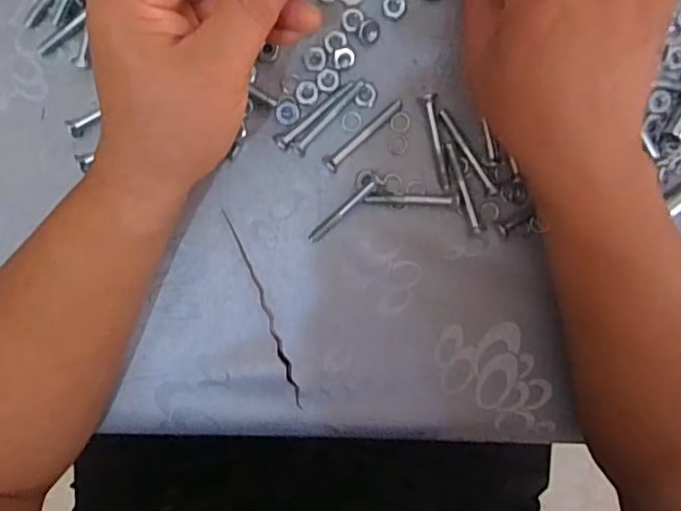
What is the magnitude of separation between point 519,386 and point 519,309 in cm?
4.8

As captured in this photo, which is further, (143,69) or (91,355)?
(91,355)

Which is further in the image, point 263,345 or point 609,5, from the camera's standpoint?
point 263,345

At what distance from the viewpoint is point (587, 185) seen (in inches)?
11.53

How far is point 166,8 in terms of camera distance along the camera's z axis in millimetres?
245

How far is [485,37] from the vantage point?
308 mm

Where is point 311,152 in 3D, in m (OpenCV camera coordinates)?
(-0.017, -0.060, 0.352)

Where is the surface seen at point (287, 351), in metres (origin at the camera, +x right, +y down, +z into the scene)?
(-0.032, 0.058, 0.364)

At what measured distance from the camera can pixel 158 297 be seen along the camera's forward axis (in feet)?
1.18

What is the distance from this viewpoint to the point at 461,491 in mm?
567

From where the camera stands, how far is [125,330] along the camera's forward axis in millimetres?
322

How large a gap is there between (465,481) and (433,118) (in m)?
0.37

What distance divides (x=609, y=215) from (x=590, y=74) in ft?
0.22

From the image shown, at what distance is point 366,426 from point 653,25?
265mm

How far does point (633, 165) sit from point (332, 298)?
176 mm

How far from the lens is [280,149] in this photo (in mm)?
351

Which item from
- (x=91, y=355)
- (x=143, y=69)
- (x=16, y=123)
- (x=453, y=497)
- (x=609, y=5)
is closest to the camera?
(x=143, y=69)

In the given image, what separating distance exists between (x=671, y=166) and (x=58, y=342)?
0.35 meters

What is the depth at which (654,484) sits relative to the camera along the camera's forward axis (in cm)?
32.7

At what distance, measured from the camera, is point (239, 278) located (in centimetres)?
36.1

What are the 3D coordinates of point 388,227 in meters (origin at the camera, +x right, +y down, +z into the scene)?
(0.028, -0.016, 0.362)

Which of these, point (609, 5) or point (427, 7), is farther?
point (427, 7)

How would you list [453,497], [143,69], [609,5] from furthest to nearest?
[453,497] > [609,5] > [143,69]
